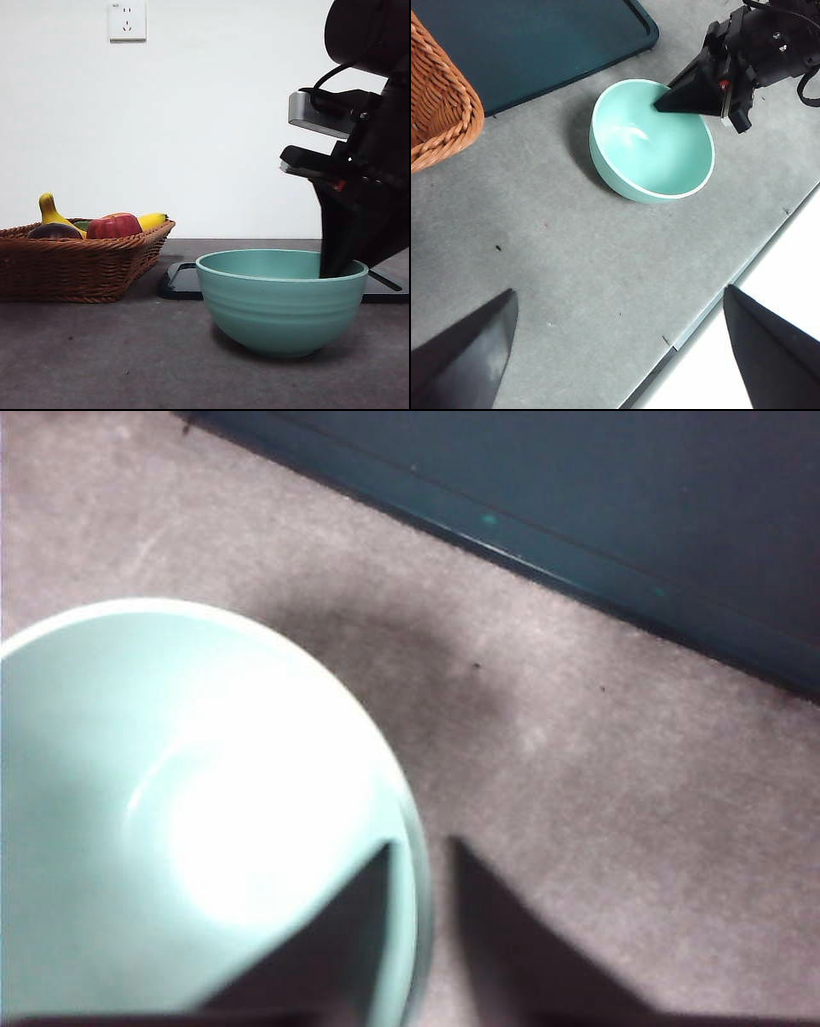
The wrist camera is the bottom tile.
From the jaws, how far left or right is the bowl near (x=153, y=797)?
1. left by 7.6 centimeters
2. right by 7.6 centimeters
1. left by 7.6 centimeters

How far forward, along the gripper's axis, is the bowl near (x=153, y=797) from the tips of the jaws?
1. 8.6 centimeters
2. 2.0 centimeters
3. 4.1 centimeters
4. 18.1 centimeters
3. 4.1 centimeters

